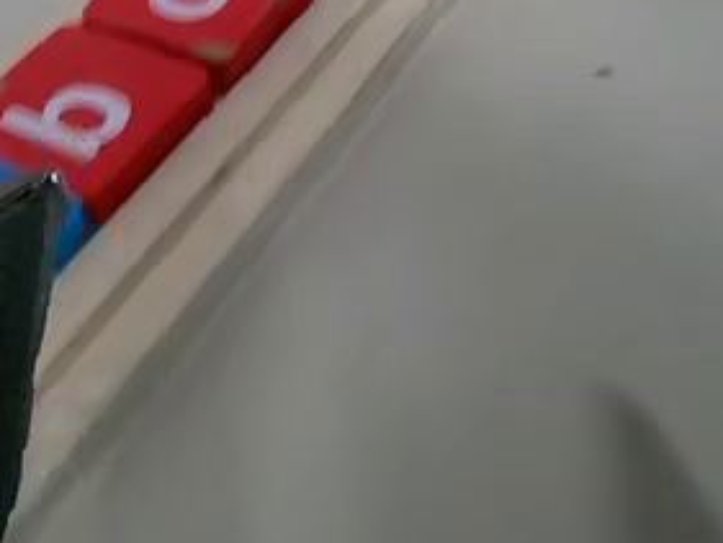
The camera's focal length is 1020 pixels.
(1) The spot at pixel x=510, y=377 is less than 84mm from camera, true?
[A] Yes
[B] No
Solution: B
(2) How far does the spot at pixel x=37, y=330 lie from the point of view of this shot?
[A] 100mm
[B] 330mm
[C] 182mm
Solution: A
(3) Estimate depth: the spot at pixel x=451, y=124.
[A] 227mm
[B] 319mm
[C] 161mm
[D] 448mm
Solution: C
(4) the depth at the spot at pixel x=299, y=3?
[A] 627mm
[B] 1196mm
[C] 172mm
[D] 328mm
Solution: C
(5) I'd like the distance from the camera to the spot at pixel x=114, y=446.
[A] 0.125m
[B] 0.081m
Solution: A
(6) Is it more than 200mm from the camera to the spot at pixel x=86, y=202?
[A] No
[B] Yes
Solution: A
